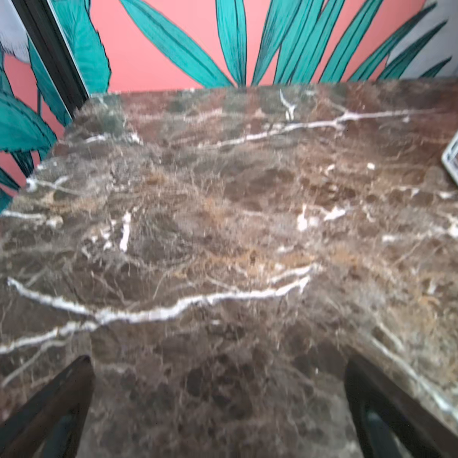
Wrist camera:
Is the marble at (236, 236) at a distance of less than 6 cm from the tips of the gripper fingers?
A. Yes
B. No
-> B. No
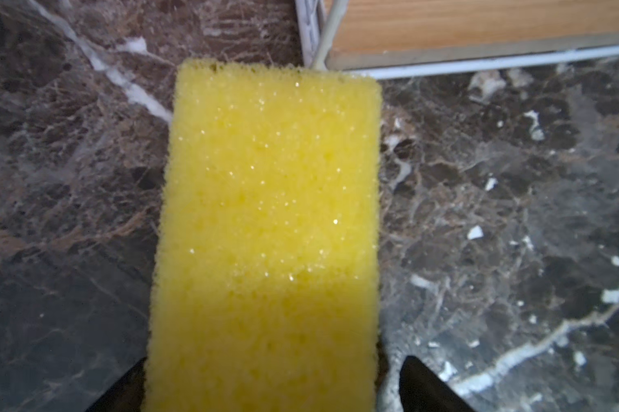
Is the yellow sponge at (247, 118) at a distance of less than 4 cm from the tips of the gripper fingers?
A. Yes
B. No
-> B. No
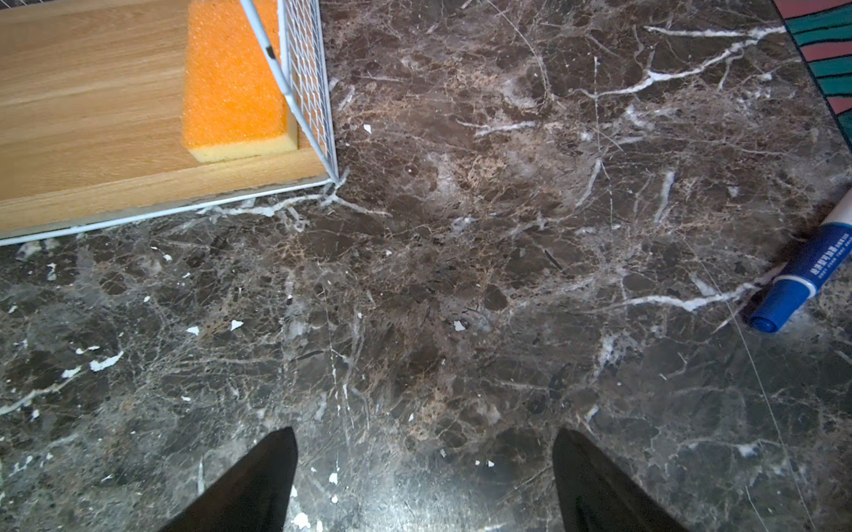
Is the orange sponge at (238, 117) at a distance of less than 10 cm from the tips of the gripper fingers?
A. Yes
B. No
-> B. No
